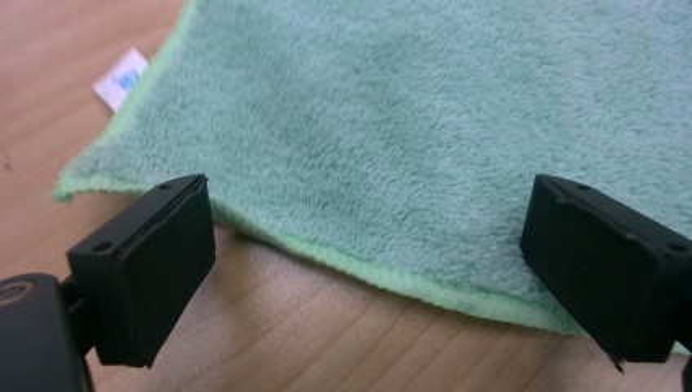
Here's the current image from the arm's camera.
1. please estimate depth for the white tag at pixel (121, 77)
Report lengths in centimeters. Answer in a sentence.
The estimated depth of the white tag at pixel (121, 77) from the camera is 13.0 cm.
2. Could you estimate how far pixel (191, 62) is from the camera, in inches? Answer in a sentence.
The distance between the lens and pixel (191, 62) is 4.4 in.
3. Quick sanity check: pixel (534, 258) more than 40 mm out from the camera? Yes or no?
yes
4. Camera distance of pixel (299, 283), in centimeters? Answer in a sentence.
Pixel (299, 283) sits 10.1 cm from the camera.
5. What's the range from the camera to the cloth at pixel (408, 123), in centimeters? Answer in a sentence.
The cloth at pixel (408, 123) sits 10.4 cm from the camera.
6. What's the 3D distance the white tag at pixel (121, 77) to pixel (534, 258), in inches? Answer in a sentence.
The real-world distance between the white tag at pixel (121, 77) and pixel (534, 258) is approximately 5.9 in.
